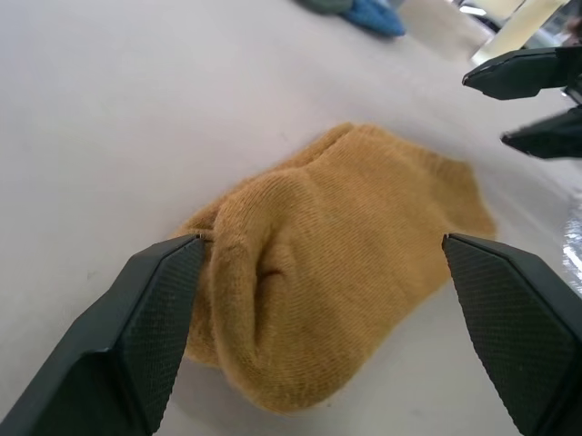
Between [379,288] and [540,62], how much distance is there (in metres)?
0.18

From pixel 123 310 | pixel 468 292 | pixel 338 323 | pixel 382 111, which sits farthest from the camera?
pixel 382 111

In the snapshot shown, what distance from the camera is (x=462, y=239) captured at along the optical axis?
9.6 centimetres

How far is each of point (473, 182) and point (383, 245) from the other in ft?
0.30

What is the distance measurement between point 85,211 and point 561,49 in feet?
0.85

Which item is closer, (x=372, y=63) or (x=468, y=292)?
(x=468, y=292)

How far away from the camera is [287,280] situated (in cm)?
11.5

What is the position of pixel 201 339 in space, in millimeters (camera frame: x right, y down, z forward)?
(-25, 33, 100)

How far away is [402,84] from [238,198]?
0.826 feet

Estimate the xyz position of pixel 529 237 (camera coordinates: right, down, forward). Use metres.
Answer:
(0.163, 0.011, 0.243)

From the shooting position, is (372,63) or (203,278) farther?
(372,63)

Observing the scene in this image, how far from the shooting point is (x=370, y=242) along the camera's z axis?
149mm

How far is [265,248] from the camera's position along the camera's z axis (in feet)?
0.39

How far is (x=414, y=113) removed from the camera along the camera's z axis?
0.936 ft

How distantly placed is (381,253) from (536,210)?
7.67 inches

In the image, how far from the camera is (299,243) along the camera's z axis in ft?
0.41

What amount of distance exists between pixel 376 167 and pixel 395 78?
0.17 m

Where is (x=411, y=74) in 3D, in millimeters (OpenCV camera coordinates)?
(113, -138, 335)

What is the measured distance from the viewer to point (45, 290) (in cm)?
10.6

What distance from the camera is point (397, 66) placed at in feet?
1.09

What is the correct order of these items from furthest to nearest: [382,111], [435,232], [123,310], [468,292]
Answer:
[382,111] → [435,232] → [468,292] → [123,310]

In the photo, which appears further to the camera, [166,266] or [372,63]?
[372,63]

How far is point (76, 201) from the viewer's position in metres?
0.13
